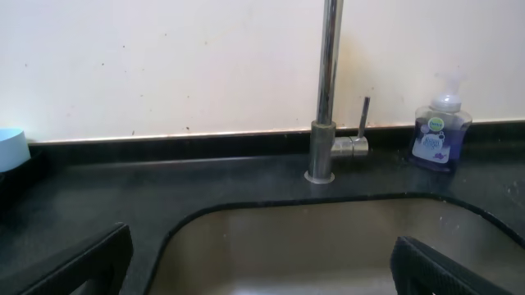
From the hand's current position, the faucet at 326,90 is to the right.
Measured along the approach axis, the fingertips are short of the faucet at 326,90 by 0.339 m.
